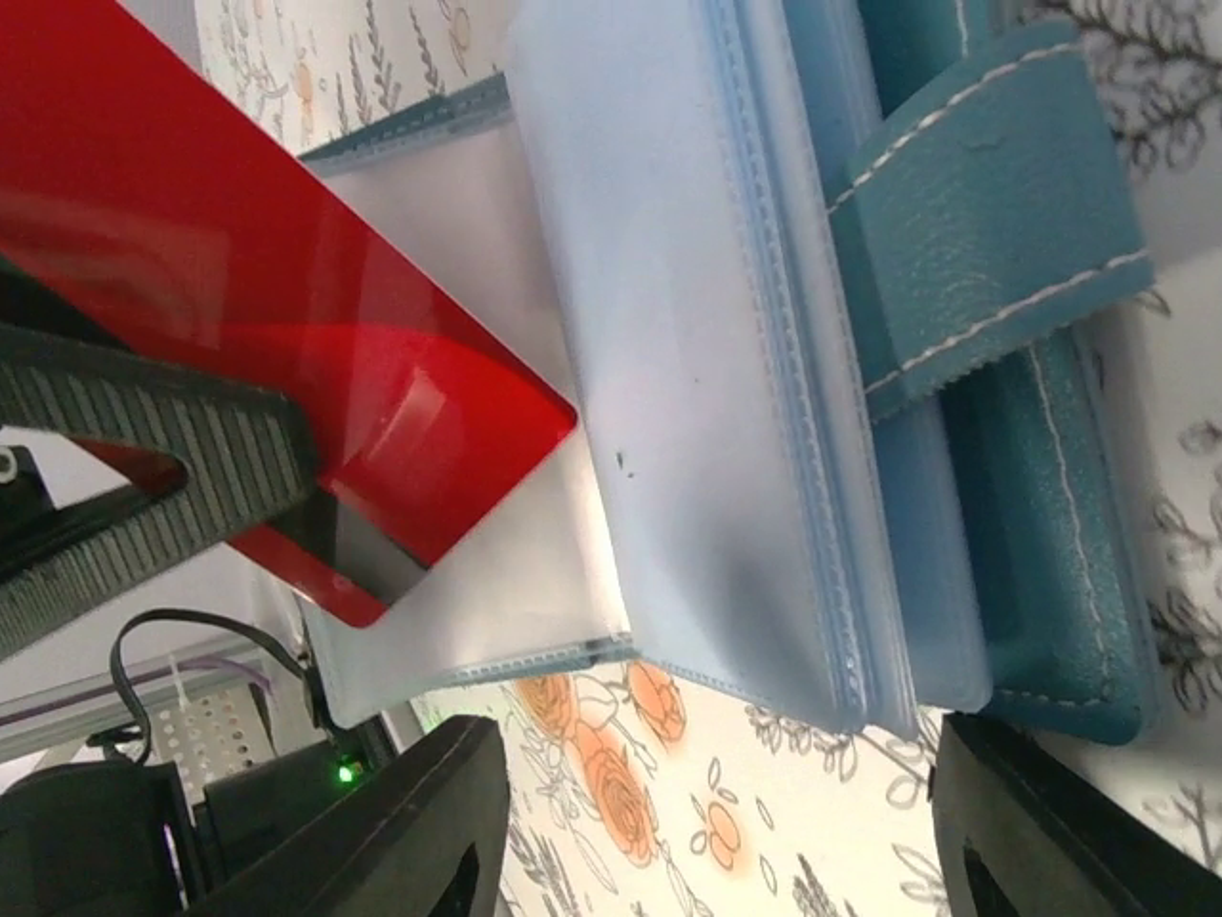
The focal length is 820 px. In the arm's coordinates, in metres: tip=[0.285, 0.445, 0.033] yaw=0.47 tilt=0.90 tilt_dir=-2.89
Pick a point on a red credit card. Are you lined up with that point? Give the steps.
Red credit card: at (88, 161)
Where the gripper would land if lowered vertically: (865, 691)
Gap right in the image ≈ -0.066 m
Gap up in the image ≈ 0.068 m
Image right, in the arm's axes = (cos(yaw), sin(yaw)) = (cos(0.47), sin(0.47)) = (0.892, 0.453)
Image up, in the arm's axes = (-sin(yaw), cos(yaw)) = (-0.453, 0.892)
Move = gap right × image right + gap up × image up = -0.066 × (0.892, 0.453) + 0.068 × (-0.453, 0.892) = (-0.090, 0.031) m
New position = tip + move = (0.285, 0.445) + (-0.090, 0.031) = (0.195, 0.476) m
Distance to move = √((-0.090)² + 0.031²) = 0.095 m
Lined up (within 0.02 m)? 0.095 ≥ 0.02, so no
